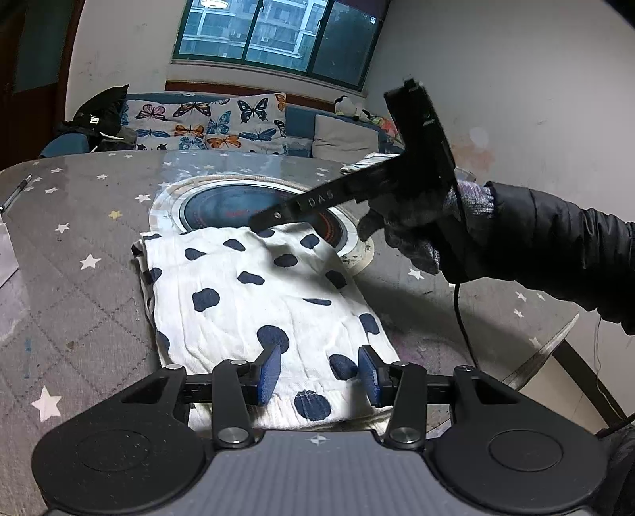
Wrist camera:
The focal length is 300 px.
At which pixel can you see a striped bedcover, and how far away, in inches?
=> not in view
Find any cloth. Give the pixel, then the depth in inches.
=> x=254, y=301, 8.0 inches
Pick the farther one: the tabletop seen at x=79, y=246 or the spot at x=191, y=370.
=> tabletop seen at x=79, y=246
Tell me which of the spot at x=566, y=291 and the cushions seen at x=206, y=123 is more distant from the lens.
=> cushions seen at x=206, y=123
